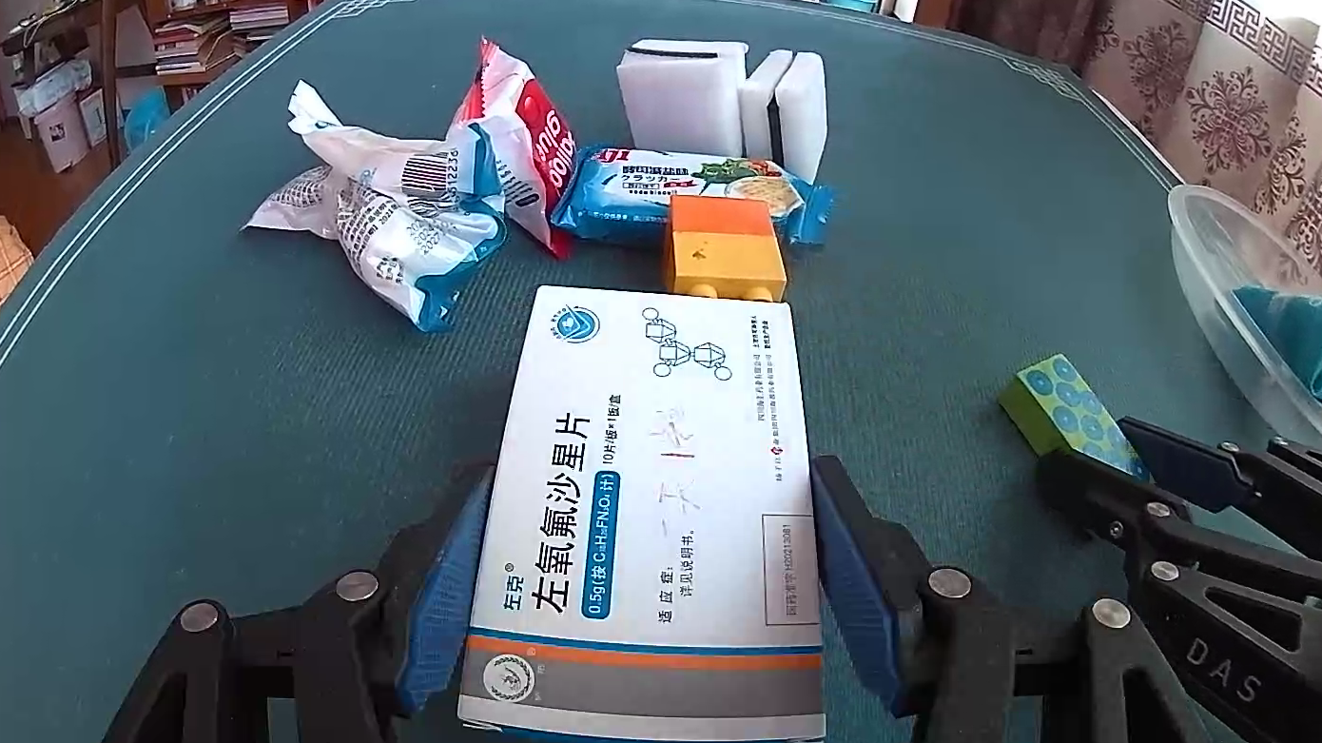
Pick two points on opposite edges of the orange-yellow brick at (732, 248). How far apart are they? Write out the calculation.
Physical size ≈ 3.4 cm
Endpoints: (664, 244), (780, 251)
Size in the image = √((780 - 664)² + (251 - 244)²) = 116 px
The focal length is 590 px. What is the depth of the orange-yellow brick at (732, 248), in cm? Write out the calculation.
Distance from the camera = focal length × physical size / size in the image = 590 × 3.4 / 116 = 17.3 cm
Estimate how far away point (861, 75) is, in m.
0.360
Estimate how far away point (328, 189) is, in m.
0.175
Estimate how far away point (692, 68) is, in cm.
21.1
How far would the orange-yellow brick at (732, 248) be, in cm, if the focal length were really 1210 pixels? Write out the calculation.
Distance from the camera = focal length × physical size / size in the image = 1210 × 3.4 / 116 = 35.5 cm
